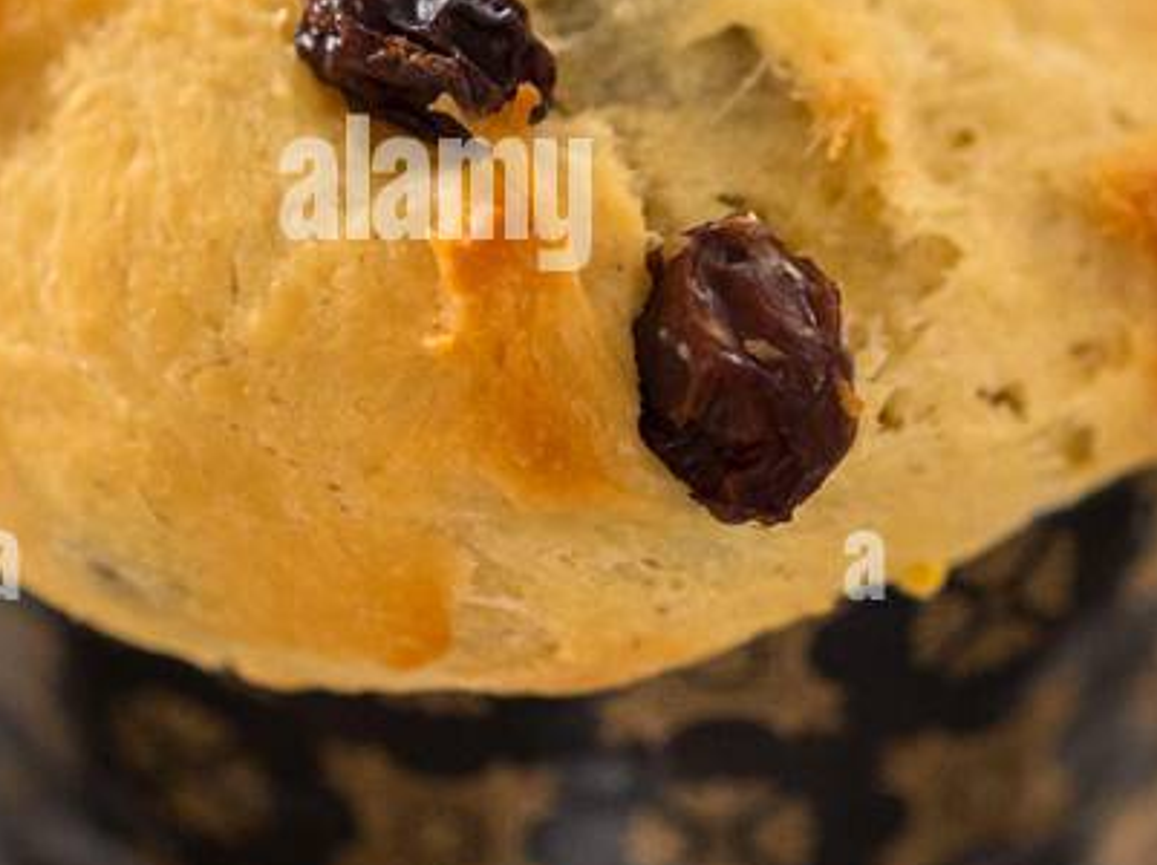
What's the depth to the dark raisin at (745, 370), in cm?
27.6 cm
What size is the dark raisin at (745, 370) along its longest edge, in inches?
0.5 in
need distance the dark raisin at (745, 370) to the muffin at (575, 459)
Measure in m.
0.008 m
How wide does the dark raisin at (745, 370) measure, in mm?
8 mm
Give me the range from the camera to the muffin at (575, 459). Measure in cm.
27.8 cm
